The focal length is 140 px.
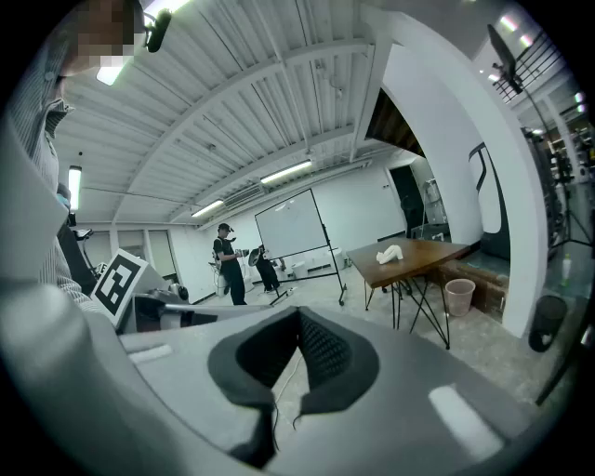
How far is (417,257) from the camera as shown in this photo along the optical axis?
0.643 m

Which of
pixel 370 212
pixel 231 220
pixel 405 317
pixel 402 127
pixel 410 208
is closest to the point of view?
pixel 405 317

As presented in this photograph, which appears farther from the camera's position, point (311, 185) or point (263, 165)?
point (311, 185)

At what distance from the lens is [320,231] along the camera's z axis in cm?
208.9

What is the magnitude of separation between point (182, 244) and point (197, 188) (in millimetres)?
2354

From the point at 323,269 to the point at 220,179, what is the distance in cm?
365.7

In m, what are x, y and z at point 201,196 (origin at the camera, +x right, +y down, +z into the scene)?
(-2.518, -1.037, 3.145)

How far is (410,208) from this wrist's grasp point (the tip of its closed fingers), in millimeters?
1879

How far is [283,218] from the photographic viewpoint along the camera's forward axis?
2352mm

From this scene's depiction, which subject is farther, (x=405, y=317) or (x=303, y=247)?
(x=303, y=247)

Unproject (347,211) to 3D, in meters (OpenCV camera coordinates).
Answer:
(1.459, -0.753, 4.042)

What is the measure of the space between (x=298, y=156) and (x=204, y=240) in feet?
14.957

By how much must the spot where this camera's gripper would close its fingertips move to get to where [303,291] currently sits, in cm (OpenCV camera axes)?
(11.2, 109.1, 270.5)

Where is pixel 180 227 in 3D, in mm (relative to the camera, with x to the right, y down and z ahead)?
(-4131, -327, 4083)

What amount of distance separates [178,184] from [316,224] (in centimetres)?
309.2

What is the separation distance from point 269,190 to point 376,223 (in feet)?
11.461

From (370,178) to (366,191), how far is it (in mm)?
449

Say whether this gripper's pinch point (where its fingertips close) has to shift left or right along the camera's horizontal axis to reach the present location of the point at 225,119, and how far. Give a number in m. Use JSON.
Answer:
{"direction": "left", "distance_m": 1.035}

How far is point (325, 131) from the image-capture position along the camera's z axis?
7.946 feet

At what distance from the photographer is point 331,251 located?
6.745 ft

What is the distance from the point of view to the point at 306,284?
3.255 meters

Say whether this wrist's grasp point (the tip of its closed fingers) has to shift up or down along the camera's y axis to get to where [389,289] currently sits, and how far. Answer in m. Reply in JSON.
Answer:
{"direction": "down", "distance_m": 0.709}

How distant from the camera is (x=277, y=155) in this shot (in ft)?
8.684

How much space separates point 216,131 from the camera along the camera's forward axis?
65.47 inches

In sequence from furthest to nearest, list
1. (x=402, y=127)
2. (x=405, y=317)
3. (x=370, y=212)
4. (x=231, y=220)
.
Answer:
(x=231, y=220), (x=370, y=212), (x=402, y=127), (x=405, y=317)

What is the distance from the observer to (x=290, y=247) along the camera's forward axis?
2.345 meters

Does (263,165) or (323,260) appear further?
(323,260)
